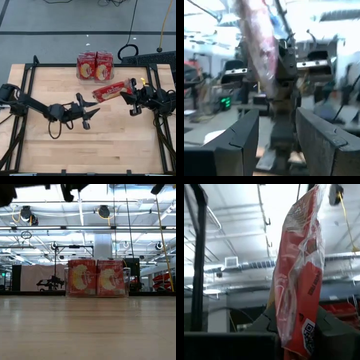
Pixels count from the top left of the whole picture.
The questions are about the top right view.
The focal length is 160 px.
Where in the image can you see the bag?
(258, 44)

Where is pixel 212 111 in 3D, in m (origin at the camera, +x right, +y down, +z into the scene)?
(-1.877, 0.726, 4.855)

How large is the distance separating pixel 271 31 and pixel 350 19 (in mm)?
4798

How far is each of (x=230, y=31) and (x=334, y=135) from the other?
5.485 m

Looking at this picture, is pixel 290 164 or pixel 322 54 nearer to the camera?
pixel 322 54

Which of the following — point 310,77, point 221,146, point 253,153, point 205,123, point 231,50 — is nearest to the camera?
point 221,146

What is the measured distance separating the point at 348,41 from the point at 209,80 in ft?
13.792

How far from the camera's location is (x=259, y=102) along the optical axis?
0.992 meters

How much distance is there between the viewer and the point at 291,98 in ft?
1.020

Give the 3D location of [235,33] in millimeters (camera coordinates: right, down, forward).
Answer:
(-1204, -1756, 5100)

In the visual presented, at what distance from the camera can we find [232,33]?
16.645 feet

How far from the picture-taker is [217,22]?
14.860 feet

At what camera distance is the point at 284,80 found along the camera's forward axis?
0.264 m

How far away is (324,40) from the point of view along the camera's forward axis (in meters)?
4.458

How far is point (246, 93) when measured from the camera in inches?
39.97

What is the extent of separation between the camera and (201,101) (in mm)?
4618

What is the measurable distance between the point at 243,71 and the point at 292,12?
442.7 cm
